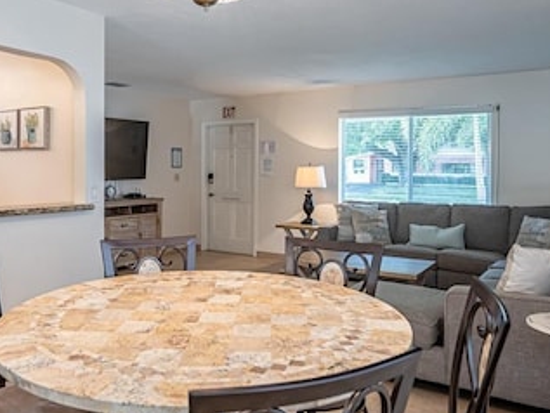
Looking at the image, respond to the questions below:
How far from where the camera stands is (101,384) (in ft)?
3.45

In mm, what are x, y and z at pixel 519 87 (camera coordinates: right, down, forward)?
(2611, -1304, 5981)

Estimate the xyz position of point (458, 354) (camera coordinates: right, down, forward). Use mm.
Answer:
(537, 435, 1686)

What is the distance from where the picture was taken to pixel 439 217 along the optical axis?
19.7ft

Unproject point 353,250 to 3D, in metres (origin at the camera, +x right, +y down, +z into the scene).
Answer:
(0.32, 0.18, 2.30)

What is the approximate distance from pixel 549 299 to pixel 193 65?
145 inches

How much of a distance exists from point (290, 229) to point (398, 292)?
2.98m

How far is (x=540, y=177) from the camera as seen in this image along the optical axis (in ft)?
19.6

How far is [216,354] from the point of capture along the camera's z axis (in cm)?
125

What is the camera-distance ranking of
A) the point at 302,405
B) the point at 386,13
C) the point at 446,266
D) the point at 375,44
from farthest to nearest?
1. the point at 446,266
2. the point at 375,44
3. the point at 386,13
4. the point at 302,405

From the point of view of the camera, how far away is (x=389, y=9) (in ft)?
11.3

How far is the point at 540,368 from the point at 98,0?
10.4 feet

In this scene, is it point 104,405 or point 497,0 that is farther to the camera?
point 497,0

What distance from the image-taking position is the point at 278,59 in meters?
4.97

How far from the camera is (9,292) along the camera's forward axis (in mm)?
2998

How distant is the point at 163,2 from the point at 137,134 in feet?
12.0

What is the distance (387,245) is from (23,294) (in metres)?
3.85

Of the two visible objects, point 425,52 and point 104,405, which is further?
point 425,52

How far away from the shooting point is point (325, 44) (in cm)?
437

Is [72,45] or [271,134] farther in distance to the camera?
[271,134]

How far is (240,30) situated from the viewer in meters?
3.88

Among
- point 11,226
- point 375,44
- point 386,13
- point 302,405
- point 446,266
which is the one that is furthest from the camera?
point 446,266

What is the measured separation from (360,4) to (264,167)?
4.27 m
